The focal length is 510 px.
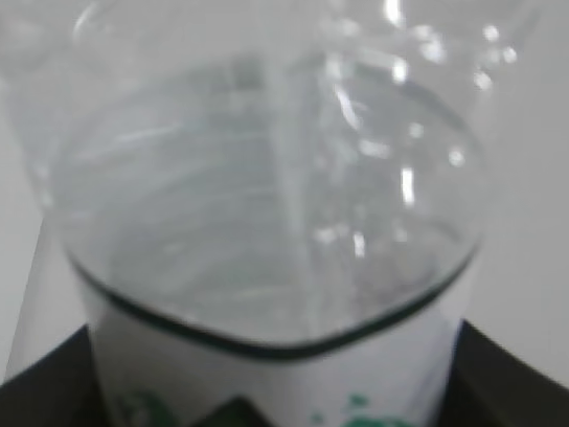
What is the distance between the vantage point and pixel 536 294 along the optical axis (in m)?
0.340

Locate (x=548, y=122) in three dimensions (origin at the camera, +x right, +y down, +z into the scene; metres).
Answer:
(0.174, -0.060, 0.341)

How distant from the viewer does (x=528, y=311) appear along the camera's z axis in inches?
13.35

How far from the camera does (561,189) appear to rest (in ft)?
1.110

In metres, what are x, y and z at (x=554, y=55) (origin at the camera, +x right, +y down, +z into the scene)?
(0.179, -0.105, 0.341)

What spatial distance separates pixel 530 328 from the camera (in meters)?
0.339

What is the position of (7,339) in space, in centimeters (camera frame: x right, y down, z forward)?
(-26.1, 11.9, 49.2)

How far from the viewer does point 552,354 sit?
0.334 m

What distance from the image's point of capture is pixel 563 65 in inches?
13.31

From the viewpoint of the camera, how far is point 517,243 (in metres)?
0.342

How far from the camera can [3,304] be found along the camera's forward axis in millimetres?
487

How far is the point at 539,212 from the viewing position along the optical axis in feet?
1.120
